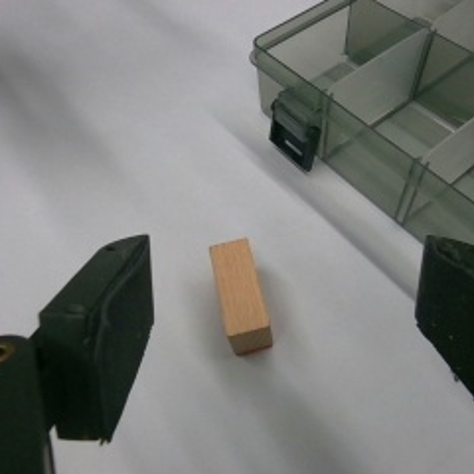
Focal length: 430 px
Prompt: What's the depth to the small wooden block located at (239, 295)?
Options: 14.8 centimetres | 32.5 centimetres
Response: 14.8 centimetres

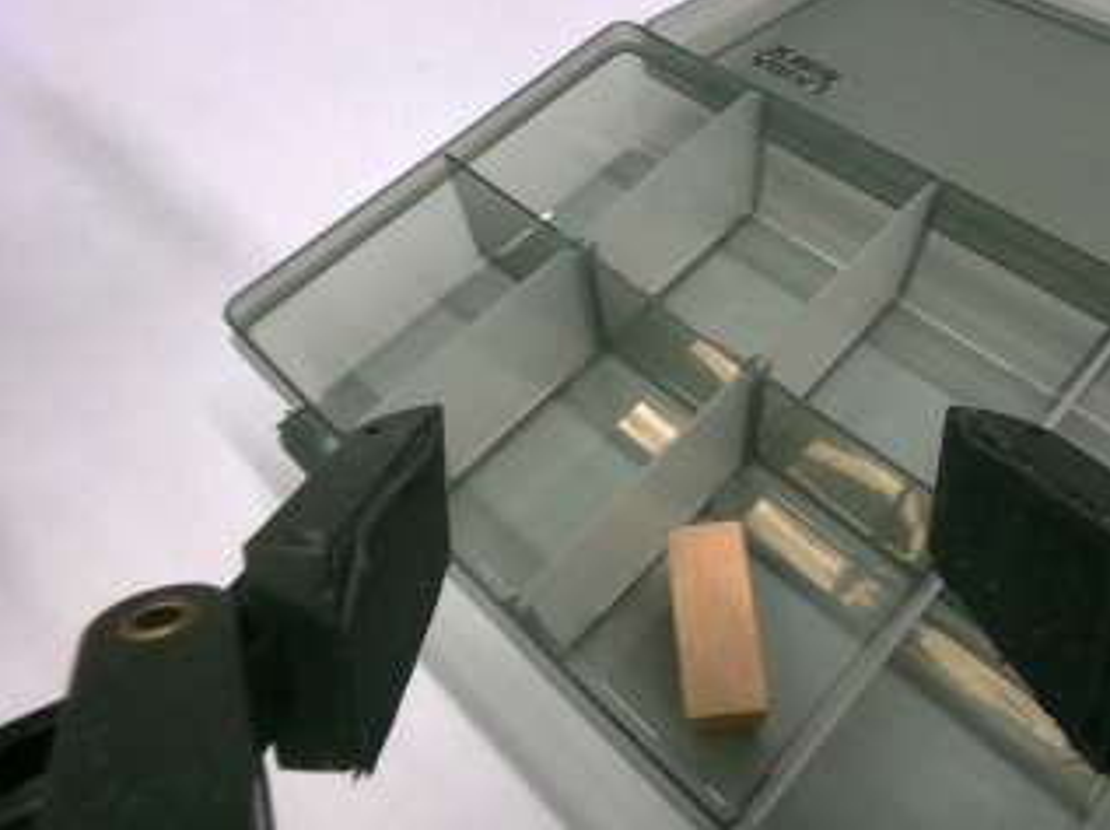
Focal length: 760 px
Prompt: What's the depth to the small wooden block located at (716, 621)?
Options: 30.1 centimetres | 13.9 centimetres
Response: 13.9 centimetres

